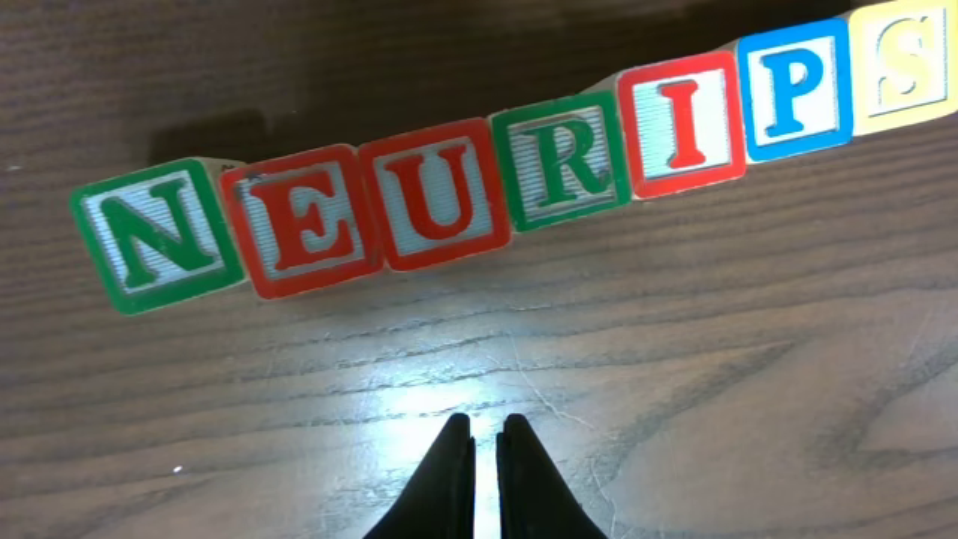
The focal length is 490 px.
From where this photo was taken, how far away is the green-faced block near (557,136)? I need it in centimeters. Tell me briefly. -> The green-faced block near (557,136) is at a depth of 11.3 cm.
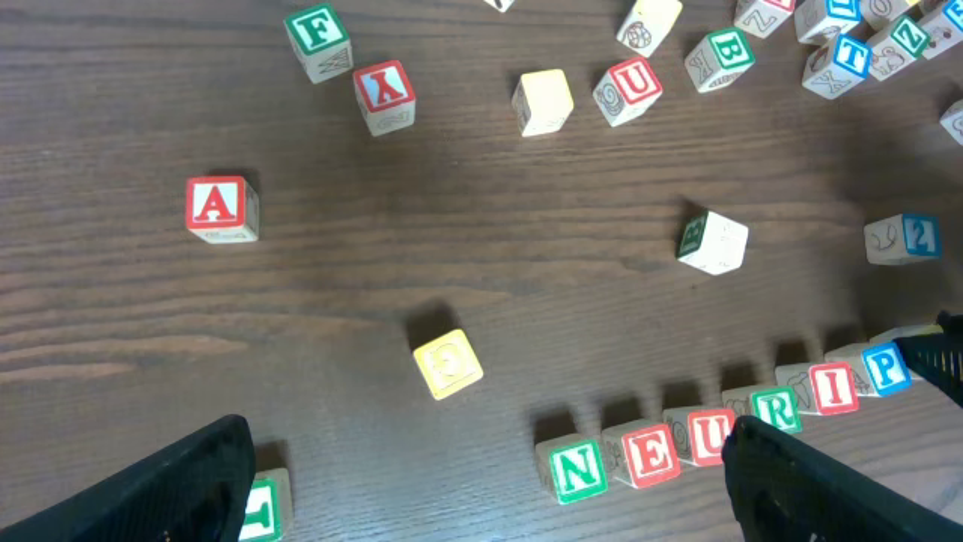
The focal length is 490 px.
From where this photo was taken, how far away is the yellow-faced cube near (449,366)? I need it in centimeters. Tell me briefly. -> The yellow-faced cube near (449,366) is at a depth of 27.1 cm.
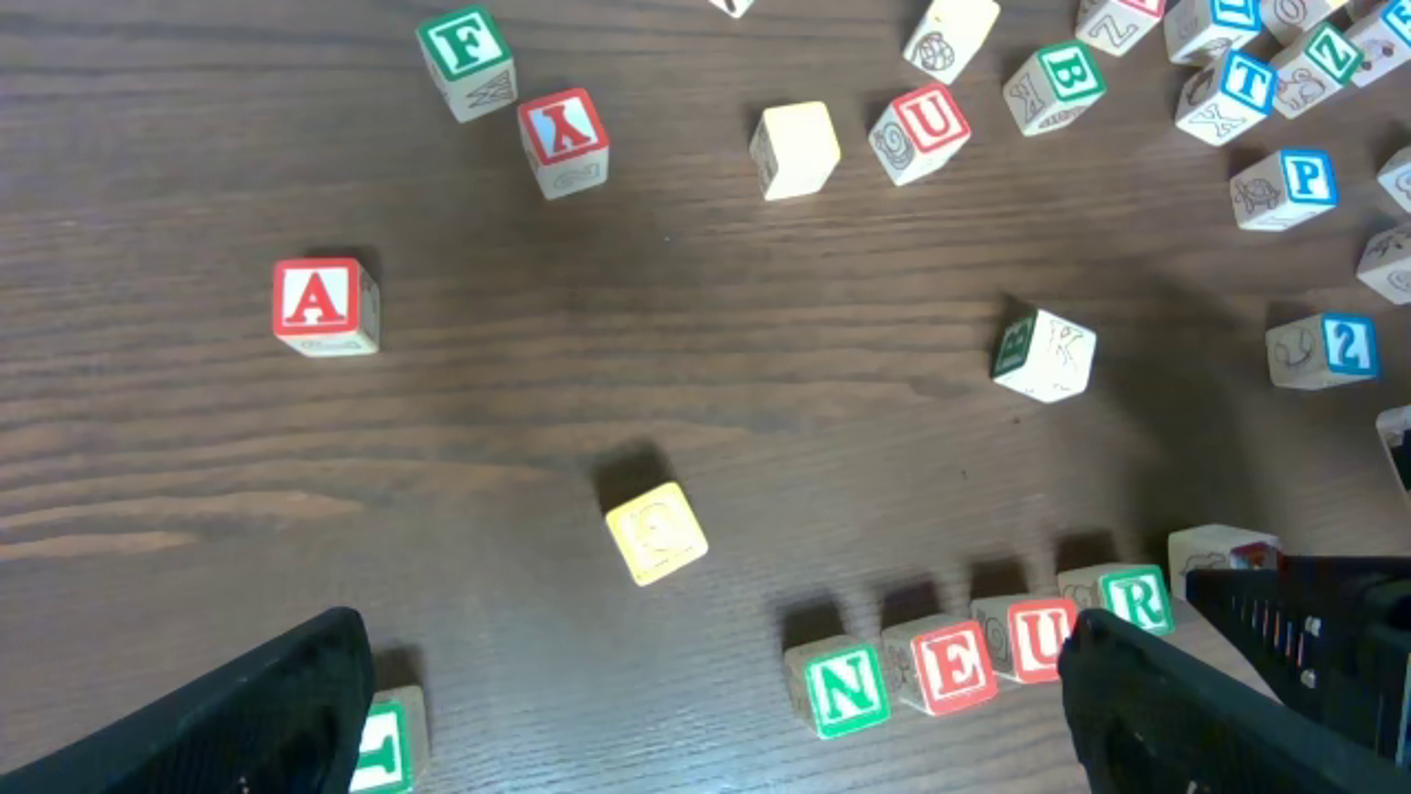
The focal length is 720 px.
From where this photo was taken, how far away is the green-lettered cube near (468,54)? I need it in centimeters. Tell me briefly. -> The green-lettered cube near (468,54) is at a depth of 29.7 cm.
